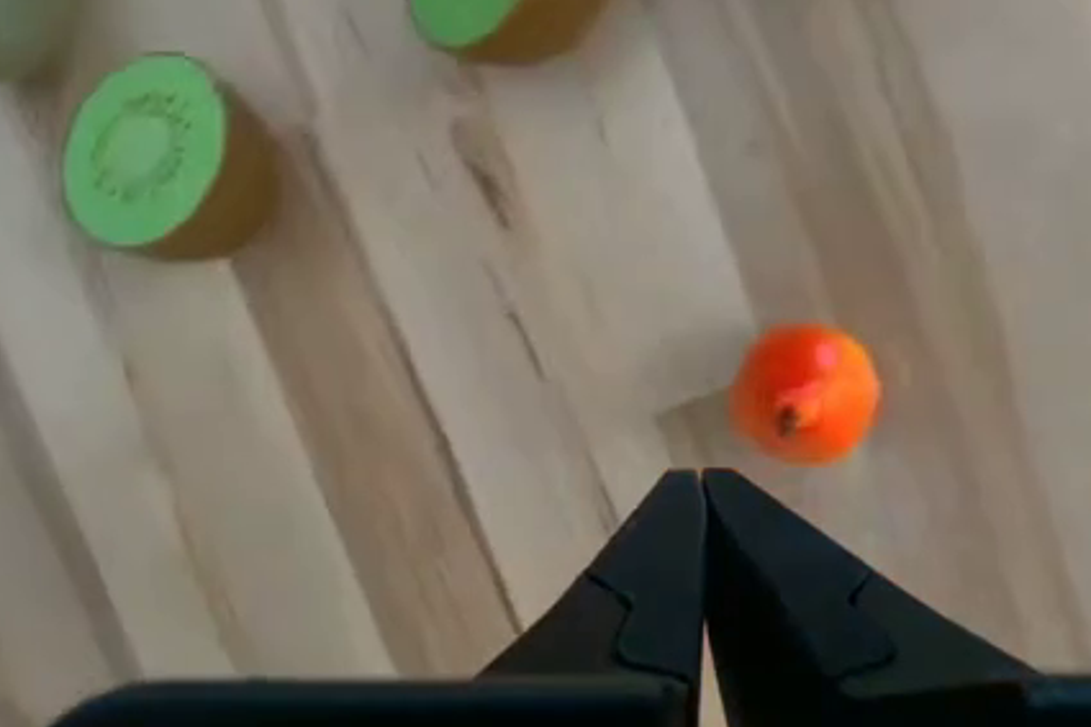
required jaw opening for the small orange-red fruit (inches):
1.2
range to the small orange-red fruit (inches):
6.8
